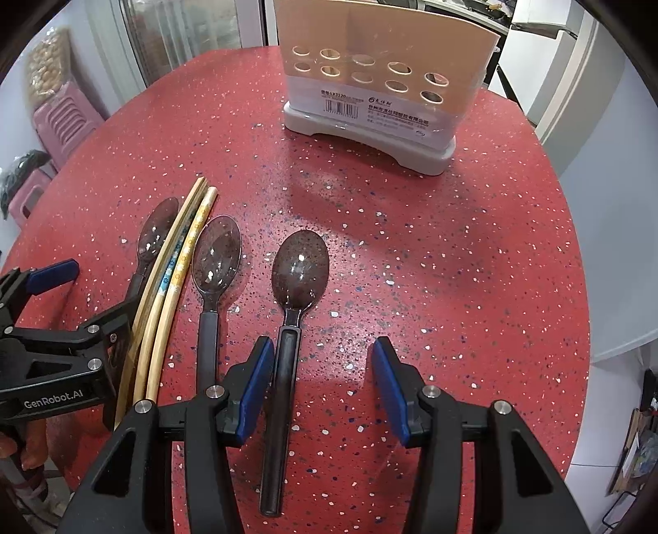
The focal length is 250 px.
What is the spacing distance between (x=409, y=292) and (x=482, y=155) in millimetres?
188

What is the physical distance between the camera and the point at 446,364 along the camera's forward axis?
0.122 m

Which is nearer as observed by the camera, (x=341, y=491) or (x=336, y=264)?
(x=341, y=491)

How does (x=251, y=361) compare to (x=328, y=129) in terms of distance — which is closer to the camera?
(x=251, y=361)

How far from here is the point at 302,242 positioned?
5.53 inches

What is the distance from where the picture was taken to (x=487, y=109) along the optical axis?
25.6 centimetres

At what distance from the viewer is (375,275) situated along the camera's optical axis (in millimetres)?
143

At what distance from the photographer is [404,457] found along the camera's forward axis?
0.102 meters

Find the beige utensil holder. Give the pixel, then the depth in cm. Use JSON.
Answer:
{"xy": [382, 86], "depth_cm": 12.8}

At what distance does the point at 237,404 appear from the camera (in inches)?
2.78

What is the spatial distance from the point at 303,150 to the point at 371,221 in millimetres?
89

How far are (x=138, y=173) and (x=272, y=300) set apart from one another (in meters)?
0.202

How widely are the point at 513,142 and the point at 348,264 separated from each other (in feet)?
0.974

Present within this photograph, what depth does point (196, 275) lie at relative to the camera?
0.132 meters

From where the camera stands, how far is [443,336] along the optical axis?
128 mm

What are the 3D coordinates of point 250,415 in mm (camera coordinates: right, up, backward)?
(-24, -45, -73)

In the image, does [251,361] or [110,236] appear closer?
[251,361]

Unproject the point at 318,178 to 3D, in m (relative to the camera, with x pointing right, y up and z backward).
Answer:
(-0.003, 0.075, -0.174)
